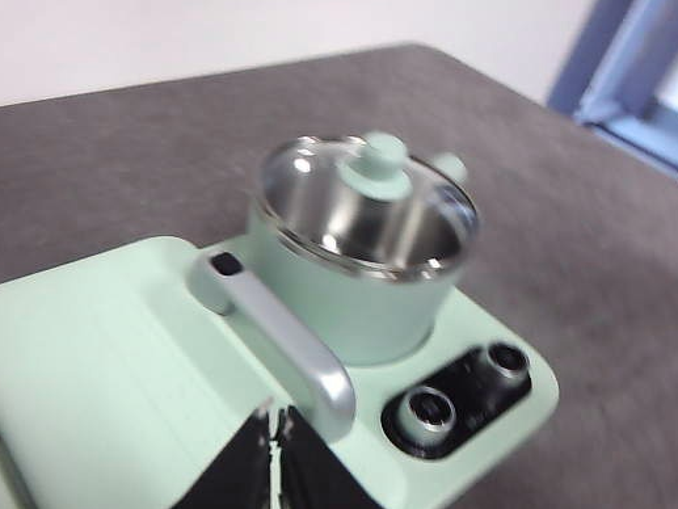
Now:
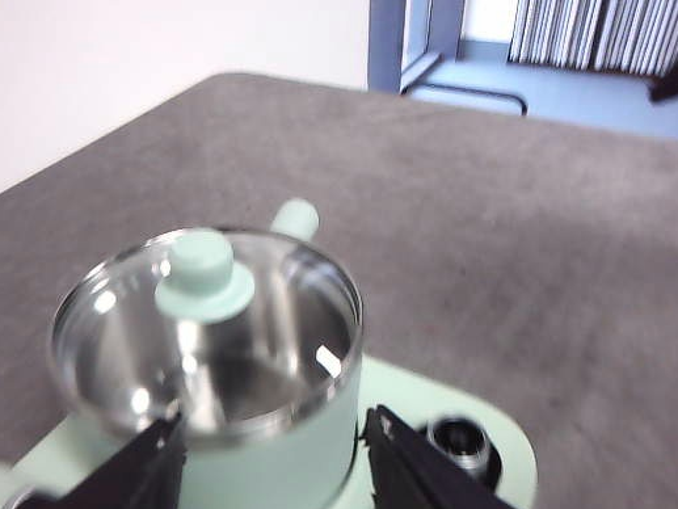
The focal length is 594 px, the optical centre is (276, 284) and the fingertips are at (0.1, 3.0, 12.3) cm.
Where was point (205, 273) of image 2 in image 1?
[382, 162]
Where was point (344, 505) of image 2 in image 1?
[403, 366]
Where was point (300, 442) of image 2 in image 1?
[393, 299]
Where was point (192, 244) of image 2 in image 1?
[381, 141]
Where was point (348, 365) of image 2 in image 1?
[447, 266]
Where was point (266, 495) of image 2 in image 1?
[358, 324]
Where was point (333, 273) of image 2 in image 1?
[467, 212]
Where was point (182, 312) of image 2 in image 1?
[354, 185]
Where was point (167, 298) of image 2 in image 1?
[348, 172]
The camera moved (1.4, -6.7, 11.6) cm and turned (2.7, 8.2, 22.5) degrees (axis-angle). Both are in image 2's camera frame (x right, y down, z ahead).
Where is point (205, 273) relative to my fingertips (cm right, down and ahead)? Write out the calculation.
Match in image 1: (382, 162)
Lens distortion: small
Without the rotation = (382, 162) rotated by (-2.7, -8.2, -22.5) degrees = (249, 177)
Shift in y = 177 - 273 = -96 px
Pixels from centre = 177 - 284 = -107 px
Depth = (focal length * move down - pixels from centre * move ahead) / shift = (594 * (-6.7) - (-107) * 11.6) / (-96) = (-3979.8 - (-1241.2)) / (-96) = -2738.6 / (-96) = 28.5 cm
Right of the camera = (x - centre x) * depth / focal length = (205 - 276) * 28.5 / 594 = -3.4 cm
Down from the camera = (y - centre y) * depth / focal length = (273 - 284) * 28.5 / 594 = -0.5 cm
From the fingertips = (right, down, depth) - fingertips = (-3.4, -0.5, 28.5) - (0.1, 3.0, 12.3) = (-3.5, -3.5, 16.2) cm
If I closed now, would that point be between the fingertips? no
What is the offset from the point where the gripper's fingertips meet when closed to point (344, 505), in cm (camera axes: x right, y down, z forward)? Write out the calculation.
Match in image 1: (403, 366)
Lens distortion: small
Without the rotation = (403, 366) rotated by (-2.7, -8.2, -22.5) degrees = (345, 354)
Shift in y = 354 - 505 = -151 px
Pixels from centre = 354 - 284 = 70 px
Depth = (focal length * move down - pixels from centre * move ahead) / shift = (594 * (-6.7) - 70 * 11.6) / (-151) = (-3979.8 - 812) / (-151) = -4791.8 / (-151) = 31.7 cm
Right of the camera = (x - centre x) * depth / focal length = (344 - 276) * 31.7 / 594 = 3.6 cm
Down from the camera = (y - centre y) * depth / focal length = (505 - 284) * 31.7 / 594 = 11.8 cm
From the fingertips = (right, down, depth) - fingertips = (3.6, 11.8, 31.7) - (0.1, 3.0, 12.3) = (3.5, 8.8, 19.4) cm
If I closed now, would that point be between the fingertips? no
